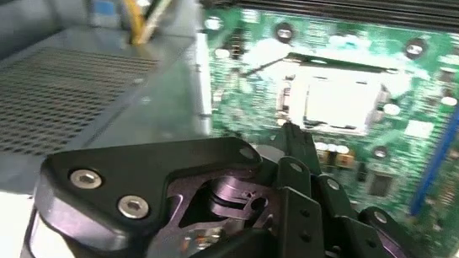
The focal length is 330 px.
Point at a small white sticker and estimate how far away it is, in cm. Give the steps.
Position in the image: (418, 128)
Edges: (407, 127), (431, 131)
Size in pixels = sqrt((431 - 407)^2 + (131 - 127)^2) = 24 px
Actual size: about 1.5 cm
Depth = focal length * actual size / size in pixels = 330 * 1.5 / 24 = 20.6 cm
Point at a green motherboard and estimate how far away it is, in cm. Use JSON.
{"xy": [375, 88], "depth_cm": 19.9}
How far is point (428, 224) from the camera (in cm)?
21.9
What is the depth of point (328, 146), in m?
0.229
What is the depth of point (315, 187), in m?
0.125
